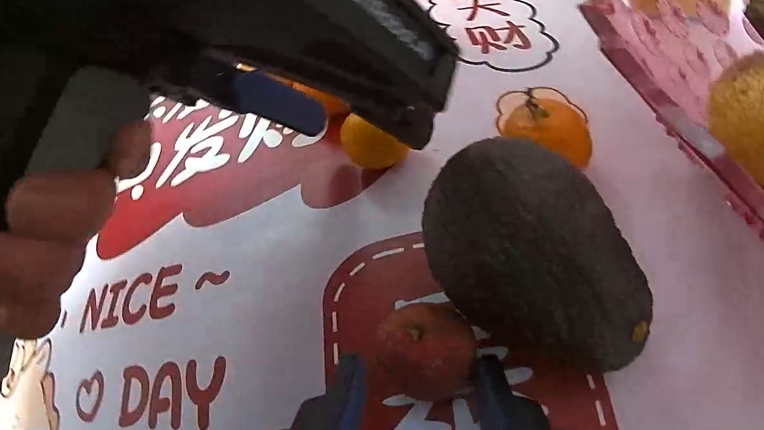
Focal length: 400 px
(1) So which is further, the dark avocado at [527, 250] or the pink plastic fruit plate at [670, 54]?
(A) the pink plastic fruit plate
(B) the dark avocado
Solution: (A) the pink plastic fruit plate
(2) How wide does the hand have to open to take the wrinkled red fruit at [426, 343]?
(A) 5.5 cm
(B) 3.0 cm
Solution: (B) 3.0 cm
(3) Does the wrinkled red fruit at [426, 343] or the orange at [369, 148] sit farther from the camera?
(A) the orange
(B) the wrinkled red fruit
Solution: (A) the orange
